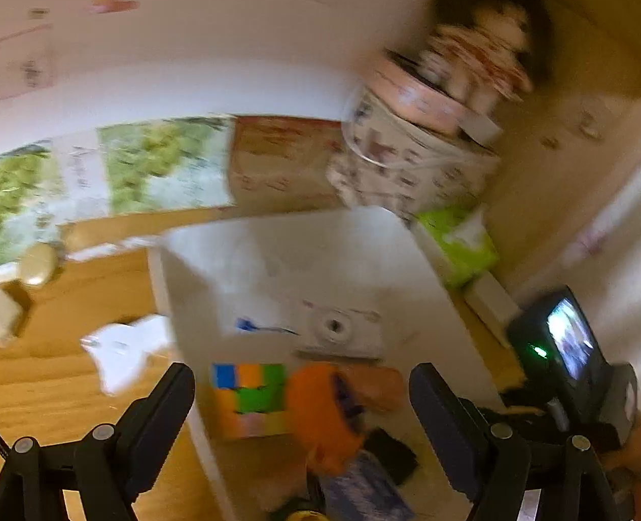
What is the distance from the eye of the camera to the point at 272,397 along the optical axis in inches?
8.17

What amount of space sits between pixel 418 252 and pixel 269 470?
248mm

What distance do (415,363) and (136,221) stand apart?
0.37 metres

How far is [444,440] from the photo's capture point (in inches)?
2.91

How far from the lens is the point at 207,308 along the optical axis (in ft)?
0.95

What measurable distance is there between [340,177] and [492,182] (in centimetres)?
23.9

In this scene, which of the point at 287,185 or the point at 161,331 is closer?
the point at 161,331

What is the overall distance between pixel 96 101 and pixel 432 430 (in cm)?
37.7

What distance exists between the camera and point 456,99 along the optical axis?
0.32 meters

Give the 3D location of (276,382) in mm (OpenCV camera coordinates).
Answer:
(-32, 89, 215)

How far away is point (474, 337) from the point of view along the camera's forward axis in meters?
0.39

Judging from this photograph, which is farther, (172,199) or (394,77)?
(172,199)

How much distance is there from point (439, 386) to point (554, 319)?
132mm

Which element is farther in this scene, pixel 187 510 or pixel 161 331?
pixel 161 331

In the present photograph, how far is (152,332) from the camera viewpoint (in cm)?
24.4

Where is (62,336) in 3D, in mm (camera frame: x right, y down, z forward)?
(-249, 69, 218)

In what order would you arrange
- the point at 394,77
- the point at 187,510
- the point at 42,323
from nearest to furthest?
1. the point at 187,510
2. the point at 42,323
3. the point at 394,77

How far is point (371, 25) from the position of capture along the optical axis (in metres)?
0.30

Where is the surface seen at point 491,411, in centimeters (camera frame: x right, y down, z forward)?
(15.3, 12.7, 22.0)

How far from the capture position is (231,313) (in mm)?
295

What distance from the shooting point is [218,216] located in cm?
36.5

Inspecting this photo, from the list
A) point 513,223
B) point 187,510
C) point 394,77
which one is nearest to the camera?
point 187,510

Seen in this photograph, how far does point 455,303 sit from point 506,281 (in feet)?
0.36
